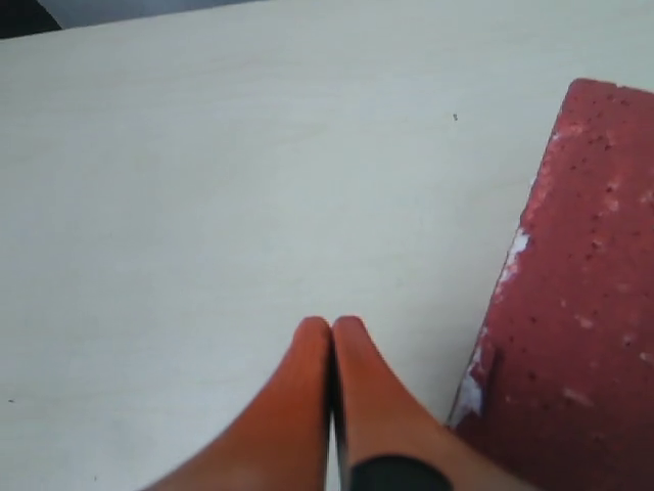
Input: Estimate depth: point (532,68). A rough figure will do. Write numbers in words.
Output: two hundred twenty-one millimetres
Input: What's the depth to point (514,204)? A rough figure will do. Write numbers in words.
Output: one hundred ninety-six millimetres
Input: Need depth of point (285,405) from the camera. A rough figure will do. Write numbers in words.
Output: seventy-nine millimetres
